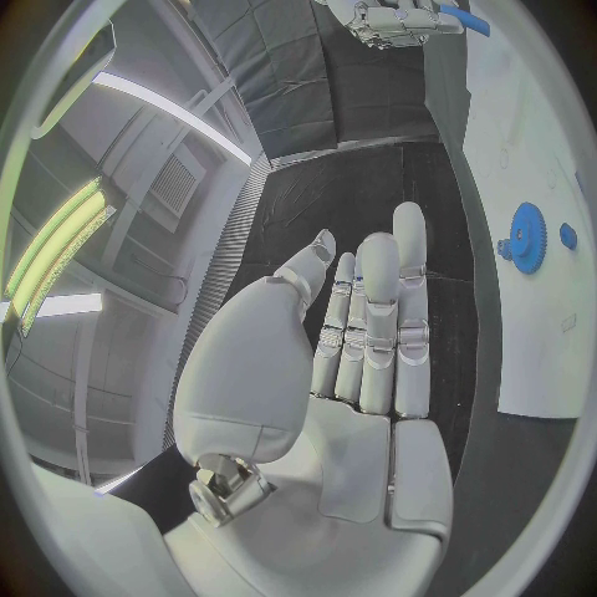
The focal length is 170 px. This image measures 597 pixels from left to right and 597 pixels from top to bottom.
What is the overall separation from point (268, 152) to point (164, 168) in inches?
45.85

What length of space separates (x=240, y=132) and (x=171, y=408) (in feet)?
9.58

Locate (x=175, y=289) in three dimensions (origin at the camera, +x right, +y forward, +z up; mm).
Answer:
(-1252, 1409, 88)

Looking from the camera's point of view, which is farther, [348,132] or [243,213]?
[243,213]

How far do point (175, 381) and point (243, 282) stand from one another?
87.3 centimetres

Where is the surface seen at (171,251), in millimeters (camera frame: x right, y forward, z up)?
(-1450, 1517, 430)

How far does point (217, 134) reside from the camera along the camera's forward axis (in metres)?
1.15

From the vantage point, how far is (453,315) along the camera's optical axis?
56.4 centimetres

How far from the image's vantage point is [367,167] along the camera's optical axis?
91.7 centimetres

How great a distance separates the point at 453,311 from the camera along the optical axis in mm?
568

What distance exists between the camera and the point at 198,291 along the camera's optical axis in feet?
4.21

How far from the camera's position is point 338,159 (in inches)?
41.03

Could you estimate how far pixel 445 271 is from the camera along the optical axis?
608 mm

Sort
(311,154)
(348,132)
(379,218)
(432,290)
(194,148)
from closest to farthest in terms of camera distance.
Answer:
(432,290) → (379,218) → (348,132) → (311,154) → (194,148)

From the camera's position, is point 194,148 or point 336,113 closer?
point 336,113

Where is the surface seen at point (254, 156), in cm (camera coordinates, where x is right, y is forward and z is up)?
(-58.7, 176.5, 143.5)

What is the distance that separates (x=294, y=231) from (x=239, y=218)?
0.65m

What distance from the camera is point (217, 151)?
68.04 inches

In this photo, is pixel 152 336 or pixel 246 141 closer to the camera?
pixel 152 336

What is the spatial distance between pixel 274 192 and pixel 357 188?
0.66 m

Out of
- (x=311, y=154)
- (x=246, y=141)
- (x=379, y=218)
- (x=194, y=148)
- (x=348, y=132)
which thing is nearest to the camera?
(x=379, y=218)

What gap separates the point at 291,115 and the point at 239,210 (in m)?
0.79

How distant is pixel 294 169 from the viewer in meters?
1.22
